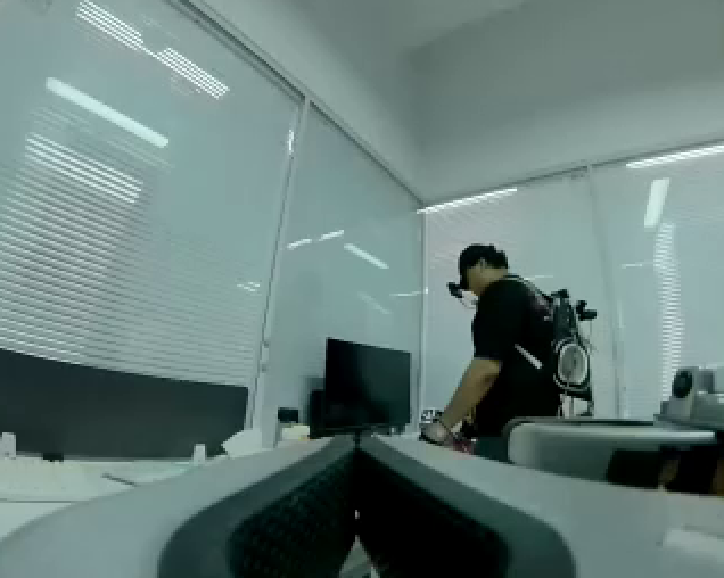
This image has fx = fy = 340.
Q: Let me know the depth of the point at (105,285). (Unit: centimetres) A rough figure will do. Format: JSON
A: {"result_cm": 82}
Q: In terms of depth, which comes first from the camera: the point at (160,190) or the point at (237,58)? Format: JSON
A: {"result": "point at (160,190)"}
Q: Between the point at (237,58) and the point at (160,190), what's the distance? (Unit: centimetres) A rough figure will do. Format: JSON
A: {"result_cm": 75}
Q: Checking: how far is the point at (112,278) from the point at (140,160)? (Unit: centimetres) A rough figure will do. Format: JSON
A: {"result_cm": 39}
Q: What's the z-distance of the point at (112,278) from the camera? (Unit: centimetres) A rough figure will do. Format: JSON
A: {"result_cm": 84}
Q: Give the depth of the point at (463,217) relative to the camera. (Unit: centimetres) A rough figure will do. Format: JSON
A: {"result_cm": 235}
